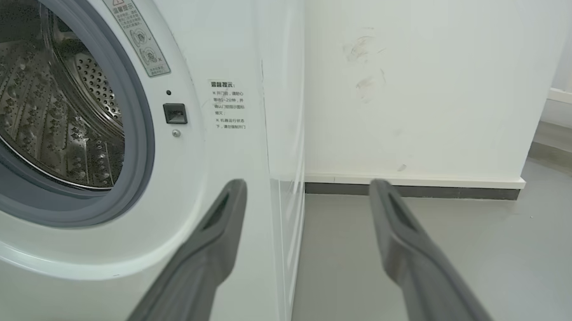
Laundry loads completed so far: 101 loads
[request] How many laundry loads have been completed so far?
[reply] 101 loads
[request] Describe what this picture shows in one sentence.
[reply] A two-fingered gripper is in front of a white front-loading washing machine with an open drum, beside a scuffed white wall and a gray floor.
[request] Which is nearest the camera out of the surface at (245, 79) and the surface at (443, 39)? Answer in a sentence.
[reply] Comparing the surface at (245, 79) and the surface at (443, 39), the smaller distance from the camera belongs to the surface at (245, 79).
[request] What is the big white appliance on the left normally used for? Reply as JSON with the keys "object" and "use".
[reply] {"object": "washing machine", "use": "washing clothes"}
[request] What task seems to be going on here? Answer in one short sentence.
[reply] The gripper seems to be doing something at the open washing machine, but the exact task isn't clear.
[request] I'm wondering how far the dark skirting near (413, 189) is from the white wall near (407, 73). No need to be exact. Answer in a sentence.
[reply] distance from the white wall near (407, 73) to the dark skirting near (413, 189) is roughly 37 cm
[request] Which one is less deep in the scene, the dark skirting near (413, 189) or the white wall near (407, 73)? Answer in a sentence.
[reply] Comparing the dark skirting near (413, 189) and the white wall near (407, 73), the smaller distance from the camera belongs to the white wall.
